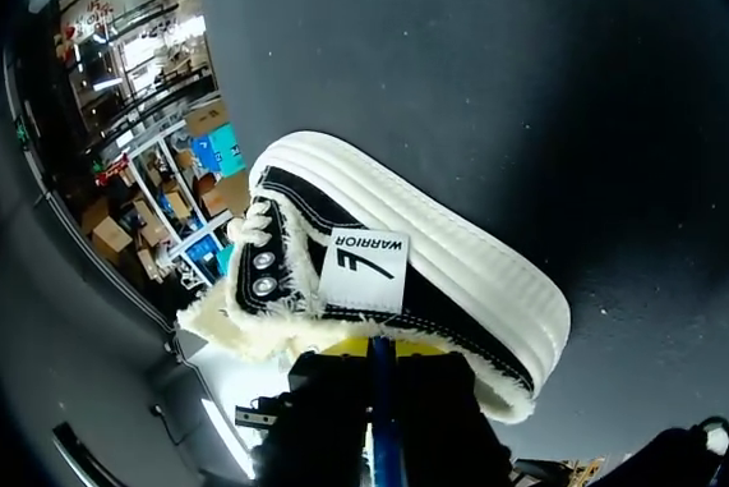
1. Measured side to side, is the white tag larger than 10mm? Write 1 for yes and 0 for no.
1
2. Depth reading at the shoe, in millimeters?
149mm.
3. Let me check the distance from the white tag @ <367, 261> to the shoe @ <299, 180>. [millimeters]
72mm.
